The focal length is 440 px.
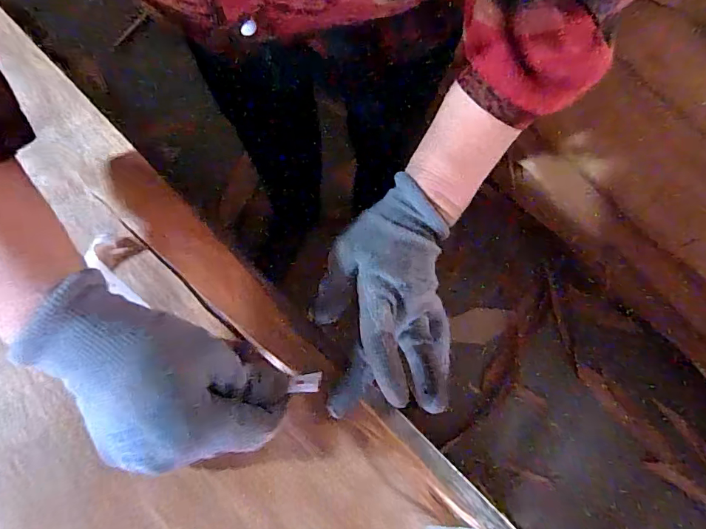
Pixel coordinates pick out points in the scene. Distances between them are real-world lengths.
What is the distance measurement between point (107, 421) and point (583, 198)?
88.0cm

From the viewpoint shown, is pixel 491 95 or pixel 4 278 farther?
pixel 491 95

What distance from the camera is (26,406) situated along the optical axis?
11.13 inches

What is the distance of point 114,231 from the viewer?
330 millimetres

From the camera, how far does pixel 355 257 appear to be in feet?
1.012

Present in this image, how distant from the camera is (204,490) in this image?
0.276m

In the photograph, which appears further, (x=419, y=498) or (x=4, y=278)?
(x=419, y=498)

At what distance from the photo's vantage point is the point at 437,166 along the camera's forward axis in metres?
0.323

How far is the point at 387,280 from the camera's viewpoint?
0.295m

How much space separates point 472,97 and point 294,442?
10.22 inches

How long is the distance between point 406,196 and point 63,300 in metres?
0.214

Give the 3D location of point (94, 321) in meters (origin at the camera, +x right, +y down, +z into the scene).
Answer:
(-0.120, 0.027, 0.210)

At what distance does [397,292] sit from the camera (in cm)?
29.7

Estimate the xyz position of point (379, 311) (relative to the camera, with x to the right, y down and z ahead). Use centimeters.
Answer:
(1.8, 3.0, 28.7)

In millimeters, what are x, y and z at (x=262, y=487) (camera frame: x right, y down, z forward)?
(-55, 139, 278)

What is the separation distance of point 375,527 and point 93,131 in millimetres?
361

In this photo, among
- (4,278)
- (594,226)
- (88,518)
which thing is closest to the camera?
(4,278)

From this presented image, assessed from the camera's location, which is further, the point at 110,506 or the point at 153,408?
the point at 110,506

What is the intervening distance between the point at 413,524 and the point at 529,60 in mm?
310

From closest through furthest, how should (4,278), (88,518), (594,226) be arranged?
(4,278) → (88,518) → (594,226)

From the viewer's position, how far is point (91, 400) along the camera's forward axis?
22.1cm

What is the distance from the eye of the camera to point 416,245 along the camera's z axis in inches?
12.37

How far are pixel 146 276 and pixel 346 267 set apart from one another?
0.146m
